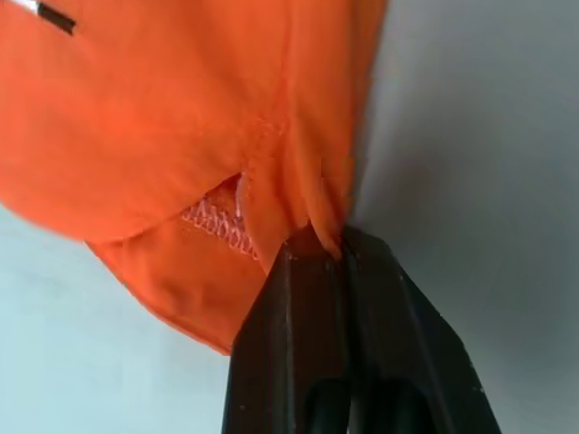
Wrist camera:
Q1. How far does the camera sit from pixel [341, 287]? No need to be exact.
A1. ~74 mm.

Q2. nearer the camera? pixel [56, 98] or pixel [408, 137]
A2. Pixel [408, 137].

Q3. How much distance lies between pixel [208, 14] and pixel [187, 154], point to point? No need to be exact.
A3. ~28 mm.

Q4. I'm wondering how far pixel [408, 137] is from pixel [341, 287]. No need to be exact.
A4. ~37 mm.

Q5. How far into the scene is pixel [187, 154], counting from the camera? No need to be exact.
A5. ~100 mm.

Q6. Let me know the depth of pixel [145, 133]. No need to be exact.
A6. ~105 mm.

